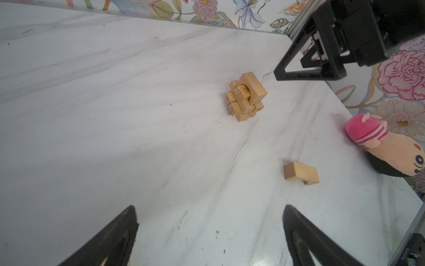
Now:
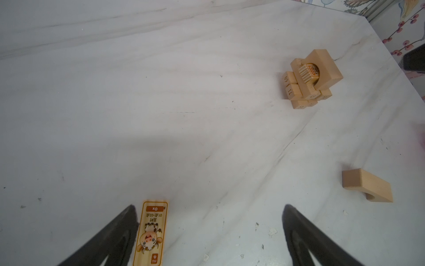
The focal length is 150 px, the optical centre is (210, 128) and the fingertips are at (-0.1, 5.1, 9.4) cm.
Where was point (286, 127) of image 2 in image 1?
[234, 139]
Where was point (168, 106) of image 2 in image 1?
[121, 143]
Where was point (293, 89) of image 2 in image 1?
[233, 107]
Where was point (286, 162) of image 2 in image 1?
[237, 169]
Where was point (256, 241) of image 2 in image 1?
[218, 248]
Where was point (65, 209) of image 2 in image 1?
out of view
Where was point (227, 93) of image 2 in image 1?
[178, 119]
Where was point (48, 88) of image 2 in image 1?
out of view
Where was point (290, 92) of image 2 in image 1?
[231, 109]
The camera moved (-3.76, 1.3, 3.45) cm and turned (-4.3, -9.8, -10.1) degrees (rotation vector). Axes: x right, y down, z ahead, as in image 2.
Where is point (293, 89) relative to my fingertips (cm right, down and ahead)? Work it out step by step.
Same point in image 1: (233, 107)
Lens distortion: small
Corrected for the turn = (233, 107) rotated by (4.3, 9.8, 10.1) degrees = (265, 101)
Parallax in x = 265 - 293 = -28 px
Pixels from centre = 265 - 210 = 55 px
Depth = (focal length × move right - pixels from centre × move ahead) / parallax = (150 × (-3.76) - 55 × 3.45) / (-28) = (-564 - 189.75) / (-28) = -753.75 / (-28) = 26.9 cm
Right of the camera ≈ 15.0 cm
Down from the camera ≈ -6.6 cm
From the fingertips = (right, down, depth) - fingertips = (15.0, -6.6, 26.9) - (-0.1, 5.1, 9.4) = (15.1, -11.7, 17.5) cm
Is that point where the fingertips would close? no
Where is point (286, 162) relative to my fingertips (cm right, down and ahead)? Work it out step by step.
Same point in image 1: (237, 169)
Lens distortion: small
Corrected for the turn = (237, 169) rotated by (4.3, 9.8, 10.1) degrees = (257, 165)
Parallax in x = 257 - 286 = -29 px
Pixels from centre = 257 - 210 = 47 px
Depth = (focal length × move right - pixels from centre × move ahead) / parallax = (150 × (-3.76) - 47 × 3.45) / (-29) = (-564 - 162.15) / (-29) = -726.15 / (-29) = 25.0 cm
Right of the camera ≈ 12.7 cm
Down from the camera ≈ 5.2 cm
From the fingertips = (right, down, depth) - fingertips = (12.7, 5.2, 25.0) - (-0.1, 5.1, 9.4) = (12.8, 0.1, 15.6) cm
Is that point where the fingertips would close? no
